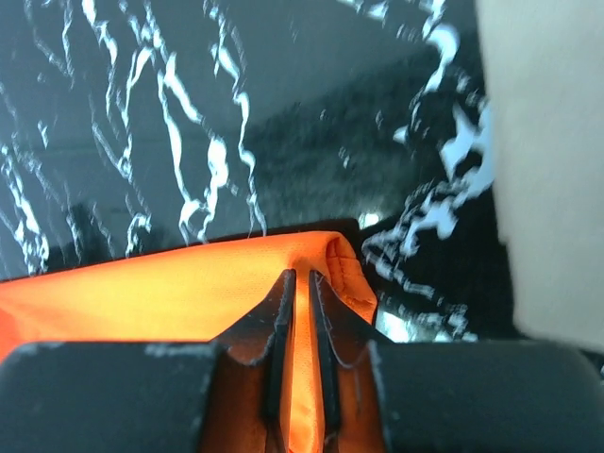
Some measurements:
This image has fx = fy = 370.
[request] Work out how far the spot at (395, 201) is from the folded tan shirt located at (547, 171). (in millimeters) A rough figure will do.
[reply] approximately 45 millimeters
[request] Work out how far the spot at (471, 119) is from the spot at (438, 16). (in millimeters) A rough figure will do.
[reply] approximately 31 millimeters
[request] Work out how far the spot at (158, 314) is from the spot at (110, 84). (in millimeters) A rough figure will do.
[reply] approximately 132 millimeters
[request] Work out how far the spot at (432, 167) is from the spot at (443, 71). (in millimeters) A rough figure will do.
[reply] approximately 29 millimeters
